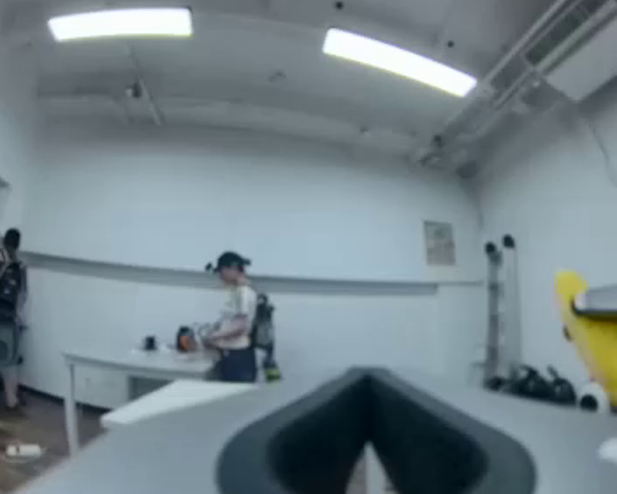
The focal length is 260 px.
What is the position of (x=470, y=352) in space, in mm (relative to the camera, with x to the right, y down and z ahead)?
(1876, 1306, 2673)

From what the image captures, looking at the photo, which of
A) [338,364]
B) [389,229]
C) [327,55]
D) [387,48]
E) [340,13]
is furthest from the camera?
[389,229]

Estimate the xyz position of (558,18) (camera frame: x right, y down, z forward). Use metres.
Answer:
(1.832, -1.815, 1.051)

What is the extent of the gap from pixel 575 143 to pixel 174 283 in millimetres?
4240

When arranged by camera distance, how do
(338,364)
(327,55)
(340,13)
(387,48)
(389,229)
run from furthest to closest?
(389,229), (338,364), (327,55), (340,13), (387,48)

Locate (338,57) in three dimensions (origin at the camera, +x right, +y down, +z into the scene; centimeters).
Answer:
(21.3, -178.3, 214.9)

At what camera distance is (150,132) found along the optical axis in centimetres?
280.8

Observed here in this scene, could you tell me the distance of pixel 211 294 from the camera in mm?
2611

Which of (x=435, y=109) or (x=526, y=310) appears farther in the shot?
(x=435, y=109)

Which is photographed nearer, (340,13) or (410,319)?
(340,13)

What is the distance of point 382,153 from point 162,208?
2.602m

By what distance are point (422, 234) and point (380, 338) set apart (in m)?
1.310

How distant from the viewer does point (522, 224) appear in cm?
237.0

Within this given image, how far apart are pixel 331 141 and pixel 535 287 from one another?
2.897 meters

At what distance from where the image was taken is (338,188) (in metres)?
2.940

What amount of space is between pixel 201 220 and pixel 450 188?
307.6 centimetres

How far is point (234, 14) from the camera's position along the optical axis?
1.704 metres

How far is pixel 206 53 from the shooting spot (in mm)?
2194

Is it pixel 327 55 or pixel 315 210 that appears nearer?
pixel 327 55

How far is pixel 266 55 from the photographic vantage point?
2203mm

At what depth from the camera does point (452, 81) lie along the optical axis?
5.507ft

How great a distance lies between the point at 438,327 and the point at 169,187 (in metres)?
3.309

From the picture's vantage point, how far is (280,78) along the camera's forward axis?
8.074 feet
